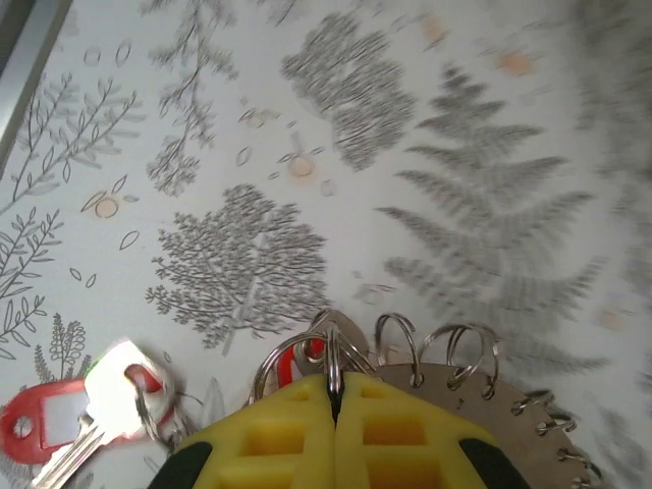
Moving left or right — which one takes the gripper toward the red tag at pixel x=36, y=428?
left
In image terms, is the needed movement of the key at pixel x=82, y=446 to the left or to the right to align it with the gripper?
right
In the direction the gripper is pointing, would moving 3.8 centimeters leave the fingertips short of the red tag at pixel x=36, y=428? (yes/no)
no
